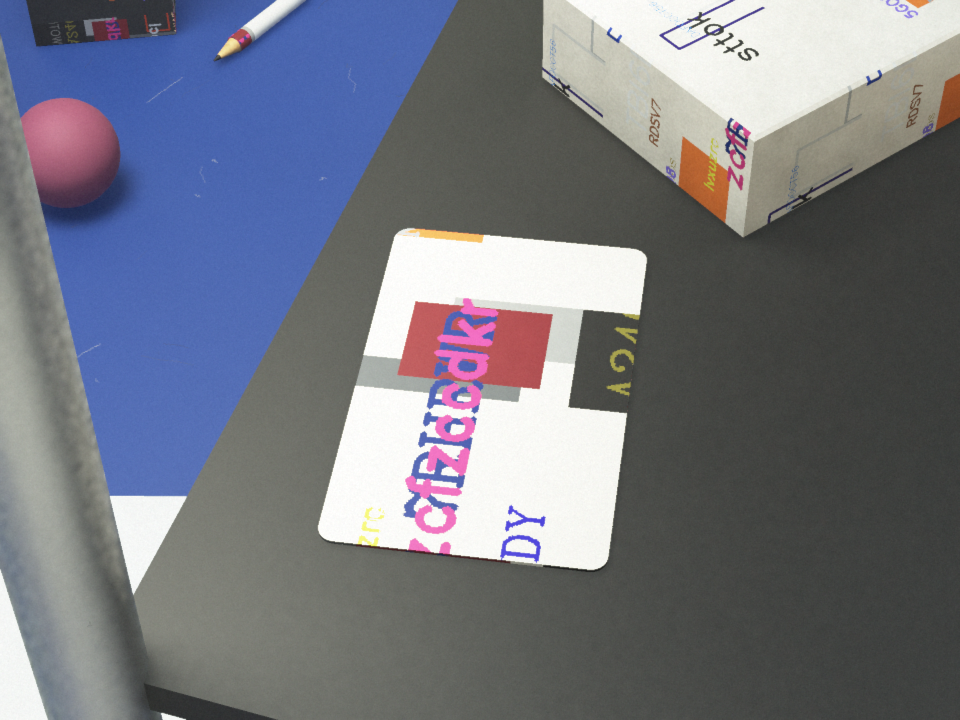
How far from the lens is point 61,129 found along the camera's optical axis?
682mm

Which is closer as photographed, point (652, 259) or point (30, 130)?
point (652, 259)

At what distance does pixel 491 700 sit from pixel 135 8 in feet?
1.65

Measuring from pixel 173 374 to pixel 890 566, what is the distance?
35.1 centimetres

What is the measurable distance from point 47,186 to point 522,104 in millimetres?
294

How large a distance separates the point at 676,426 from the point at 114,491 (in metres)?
0.29

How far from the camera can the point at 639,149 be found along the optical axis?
0.43 metres

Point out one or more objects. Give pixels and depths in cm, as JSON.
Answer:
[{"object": "ball", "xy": [70, 151], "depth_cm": 68.1}]

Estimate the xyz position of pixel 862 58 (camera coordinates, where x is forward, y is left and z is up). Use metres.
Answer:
(0.408, -0.081, 0.064)

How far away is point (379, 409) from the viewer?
1.235 ft

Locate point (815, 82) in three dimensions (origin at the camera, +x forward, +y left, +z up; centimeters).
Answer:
(40.2, -7.0, 5.8)

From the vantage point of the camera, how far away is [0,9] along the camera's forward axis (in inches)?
31.31

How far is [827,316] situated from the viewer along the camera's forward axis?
394mm

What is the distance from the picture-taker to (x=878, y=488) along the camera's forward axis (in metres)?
0.36

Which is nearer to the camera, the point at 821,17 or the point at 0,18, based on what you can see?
the point at 821,17

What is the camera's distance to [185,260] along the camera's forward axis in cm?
68.9

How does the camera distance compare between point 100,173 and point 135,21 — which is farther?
point 135,21

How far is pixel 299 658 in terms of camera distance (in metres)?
0.34
